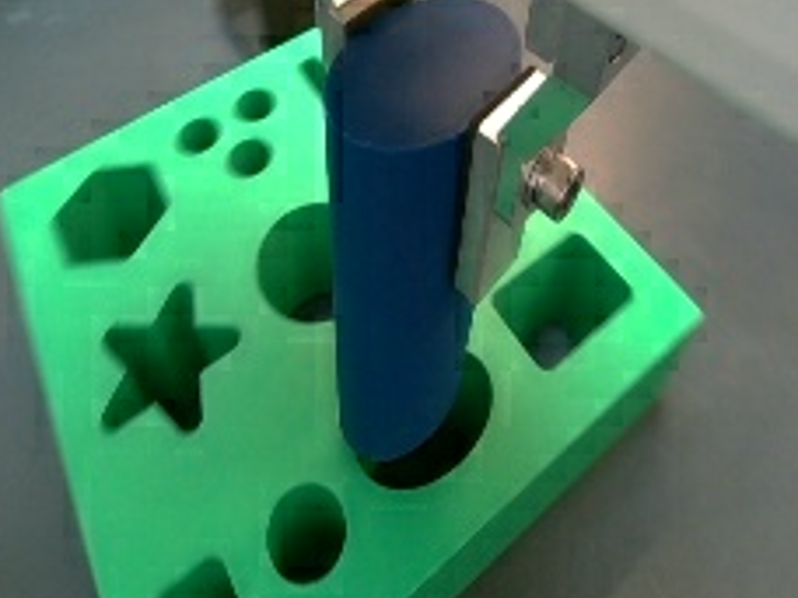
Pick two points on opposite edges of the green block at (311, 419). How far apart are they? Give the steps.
Actual size ≈ 24.3 cm
Edges: (62, 162), (469, 581)
Size in the image = √((469 - 62)² + (581 - 162)²) = 584 px
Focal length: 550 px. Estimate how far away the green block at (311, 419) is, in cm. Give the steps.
Distance from the camera = focal length × actual size / size in the image = 550 × 24.3 / 584 = 22.9 cm
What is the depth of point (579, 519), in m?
0.234
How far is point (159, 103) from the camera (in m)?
0.371
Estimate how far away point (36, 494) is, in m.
0.244
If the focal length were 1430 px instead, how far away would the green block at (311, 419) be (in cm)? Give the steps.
Distance from the camera = focal length × actual size / size in the image = 1430 × 24.3 / 584 = 59.5 cm
